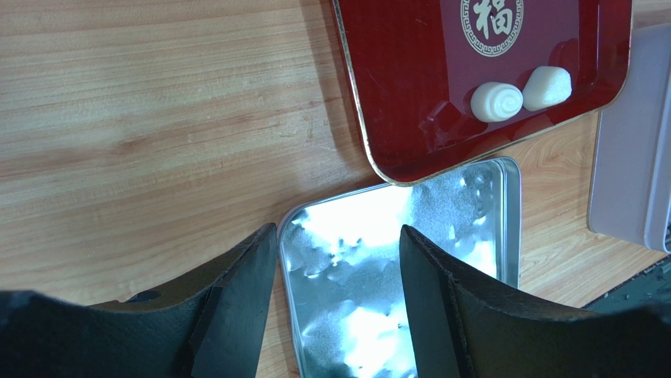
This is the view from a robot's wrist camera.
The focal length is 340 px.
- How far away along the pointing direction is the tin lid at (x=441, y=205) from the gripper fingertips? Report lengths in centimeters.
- Something like 6.5 cm.
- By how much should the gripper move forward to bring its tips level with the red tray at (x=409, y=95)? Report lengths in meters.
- That'd be 0.098 m.
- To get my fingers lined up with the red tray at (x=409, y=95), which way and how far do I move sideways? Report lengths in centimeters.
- 4.2 cm right or so.
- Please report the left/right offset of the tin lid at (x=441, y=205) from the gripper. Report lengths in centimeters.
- From here, 7.1 cm right.
